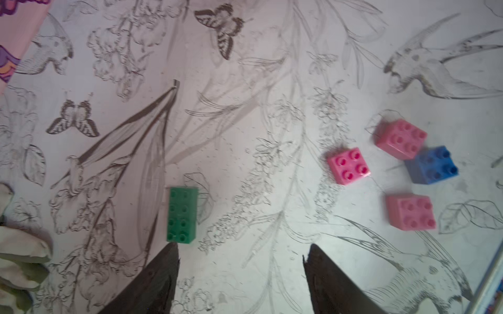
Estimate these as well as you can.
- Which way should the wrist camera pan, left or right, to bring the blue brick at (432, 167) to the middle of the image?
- right
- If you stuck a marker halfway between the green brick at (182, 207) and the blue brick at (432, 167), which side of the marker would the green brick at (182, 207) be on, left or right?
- left
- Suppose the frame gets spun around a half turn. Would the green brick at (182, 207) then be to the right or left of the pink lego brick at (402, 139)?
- right
